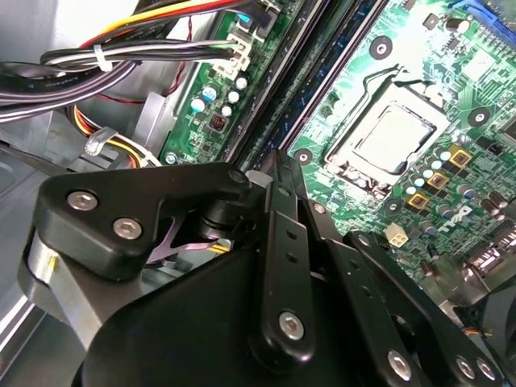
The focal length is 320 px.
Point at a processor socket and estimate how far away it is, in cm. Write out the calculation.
Pixel: (400, 122)
Edges: (359, 185), (422, 83)
Size in the image = sqrt((422 - 359)^2 + (185 - 83)^2) = 120 px
Physical size: about 7.1 cm
Distance from the camera = focal length * physical size / size in the image = 320 * 7.1 / 120 = 18.9 cm
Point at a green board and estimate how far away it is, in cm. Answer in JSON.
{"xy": [484, 84], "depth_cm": 17.8}
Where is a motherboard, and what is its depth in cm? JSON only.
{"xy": [404, 149], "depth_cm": 19.5}
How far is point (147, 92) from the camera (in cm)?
20.0
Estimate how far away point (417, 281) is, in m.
0.263
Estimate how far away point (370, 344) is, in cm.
6.6
